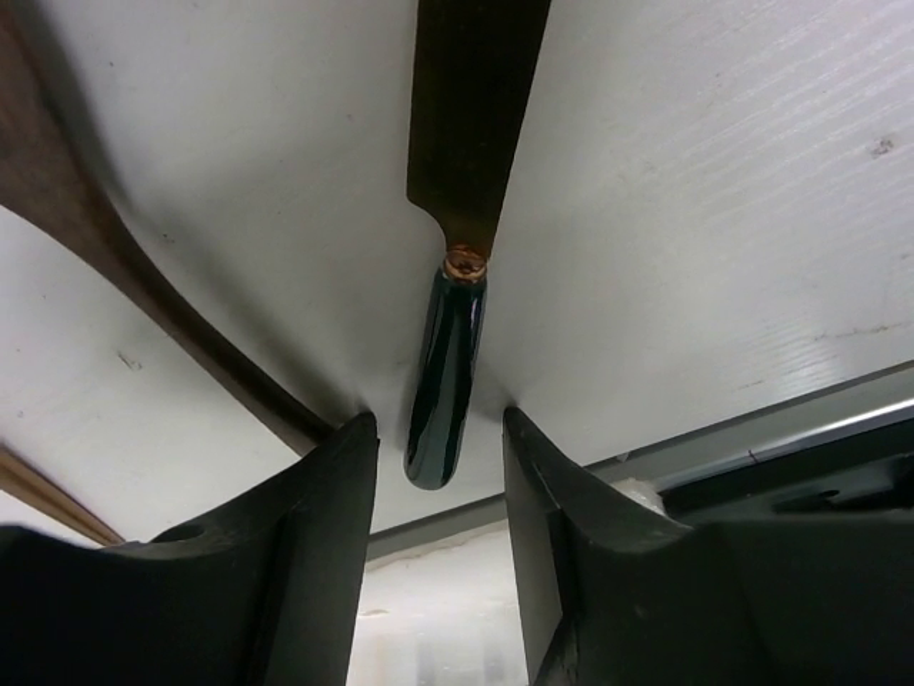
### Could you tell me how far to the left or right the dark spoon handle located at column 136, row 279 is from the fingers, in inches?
From here, 2.0 in left.

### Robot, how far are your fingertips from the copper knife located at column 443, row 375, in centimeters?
The gap is 2.7 cm.

